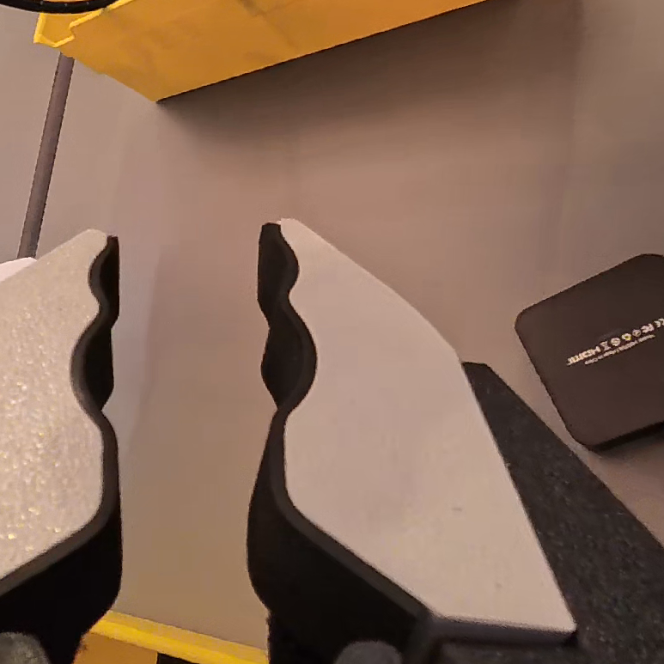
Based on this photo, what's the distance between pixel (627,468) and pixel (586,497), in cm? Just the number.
22.4
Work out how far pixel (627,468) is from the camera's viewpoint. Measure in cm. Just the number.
29.1
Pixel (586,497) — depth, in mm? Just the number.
84
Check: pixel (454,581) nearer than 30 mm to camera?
Nope
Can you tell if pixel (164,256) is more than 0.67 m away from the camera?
Nope
